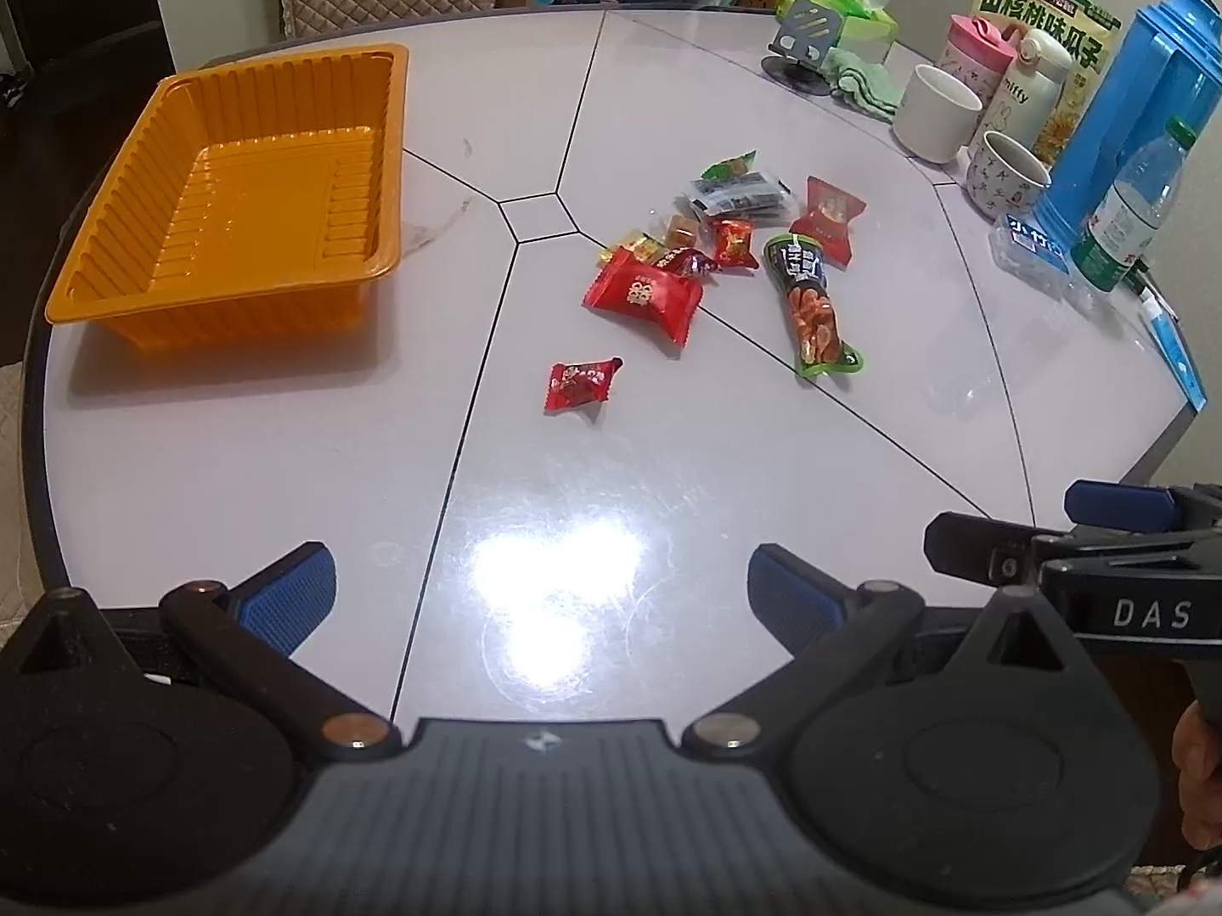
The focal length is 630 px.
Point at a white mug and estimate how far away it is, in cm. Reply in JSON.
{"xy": [937, 112], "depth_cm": 50.3}
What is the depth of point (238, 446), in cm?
32.3
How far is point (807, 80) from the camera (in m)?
0.618
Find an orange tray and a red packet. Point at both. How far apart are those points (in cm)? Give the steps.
Orange tray: at (244, 211), depth ≈ 42.2 cm
Red packet: at (631, 288), depth ≈ 37.5 cm
Gap across the image ≈ 28.5 cm
Depth gap = 42.2 − 37.5 = 4.7 cm
Straight-line distance = √(gap across the image² + depth gap²) = √(28.5² + 4.7²) = 28.9 cm
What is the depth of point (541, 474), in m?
0.331
